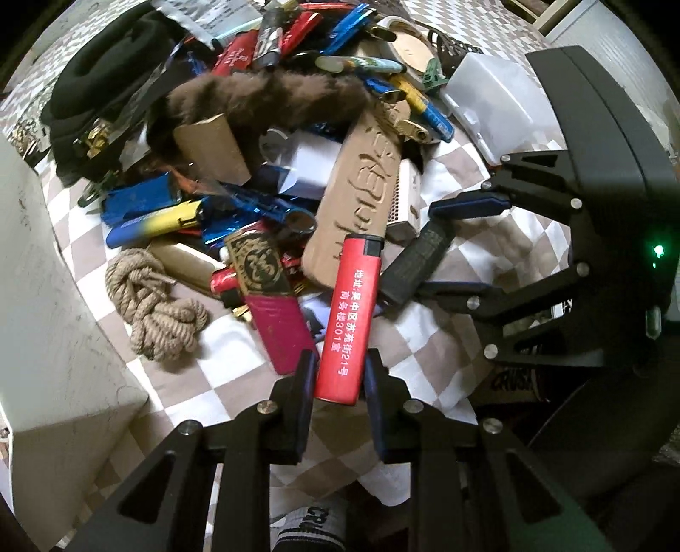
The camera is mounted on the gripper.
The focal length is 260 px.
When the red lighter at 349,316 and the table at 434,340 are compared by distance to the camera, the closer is the red lighter.
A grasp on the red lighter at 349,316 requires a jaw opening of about 1.7 centimeters.
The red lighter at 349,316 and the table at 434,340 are 5.5 centimeters apart.
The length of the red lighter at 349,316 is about 7.1 centimeters.
